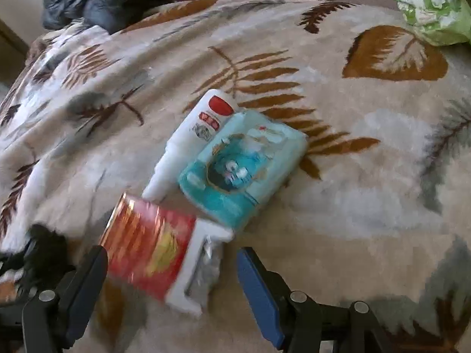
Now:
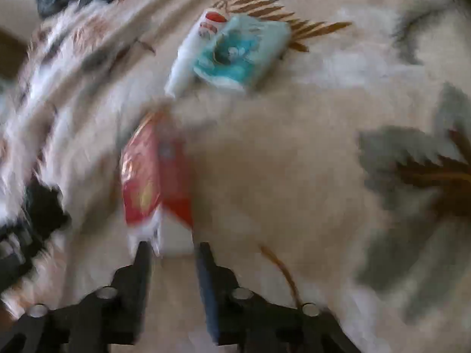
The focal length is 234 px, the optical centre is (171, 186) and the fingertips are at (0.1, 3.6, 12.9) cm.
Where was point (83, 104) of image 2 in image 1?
[59, 162]
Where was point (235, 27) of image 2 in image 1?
[239, 130]
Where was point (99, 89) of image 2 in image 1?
[78, 149]
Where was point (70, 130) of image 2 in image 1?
[42, 187]
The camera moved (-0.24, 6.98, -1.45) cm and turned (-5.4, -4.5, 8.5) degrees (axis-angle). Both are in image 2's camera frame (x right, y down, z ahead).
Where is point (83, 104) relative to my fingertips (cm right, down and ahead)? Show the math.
Match in image 1: (59, 162)
Lens distortion: too large to triangulate
Depth ≈ 26.0 cm
Right of the camera ≈ -10.8 cm
Down from the camera ≈ -10.1 cm
From the fingertips = (right, down, depth) − fingertips = (-10.8, -10.1, 26.0) − (0.1, 3.6, 12.9) = (-10.9, -13.7, 13.1) cm
Between the fingers? no
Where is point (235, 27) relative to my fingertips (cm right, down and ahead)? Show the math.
Match in image 1: (239, 130)
Lens distortion: too large to triangulate
Depth ≈ 15.2 cm
Right of the camera ≈ 5.2 cm
Down from the camera ≈ -12.9 cm
From the fingertips = (right, down, depth) − fingertips = (5.2, -12.9, 15.2) − (0.1, 3.6, 12.9) = (5.1, -16.5, 2.3) cm
Between the fingers? no
